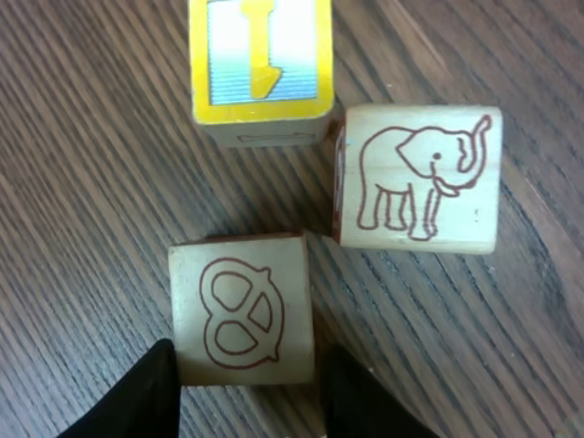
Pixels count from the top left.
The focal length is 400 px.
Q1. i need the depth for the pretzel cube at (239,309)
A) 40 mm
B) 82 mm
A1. B

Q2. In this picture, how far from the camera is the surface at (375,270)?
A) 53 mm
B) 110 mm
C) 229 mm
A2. B

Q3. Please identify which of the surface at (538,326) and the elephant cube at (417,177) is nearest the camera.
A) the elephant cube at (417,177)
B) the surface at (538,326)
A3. A

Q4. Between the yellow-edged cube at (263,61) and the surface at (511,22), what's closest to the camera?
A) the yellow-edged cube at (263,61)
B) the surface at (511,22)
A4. A

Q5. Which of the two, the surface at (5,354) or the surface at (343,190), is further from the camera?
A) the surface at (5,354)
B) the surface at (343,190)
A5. A

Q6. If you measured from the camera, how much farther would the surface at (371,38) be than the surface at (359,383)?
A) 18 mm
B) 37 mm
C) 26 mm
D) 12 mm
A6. B

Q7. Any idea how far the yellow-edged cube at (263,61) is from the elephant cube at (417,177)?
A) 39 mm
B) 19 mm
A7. A

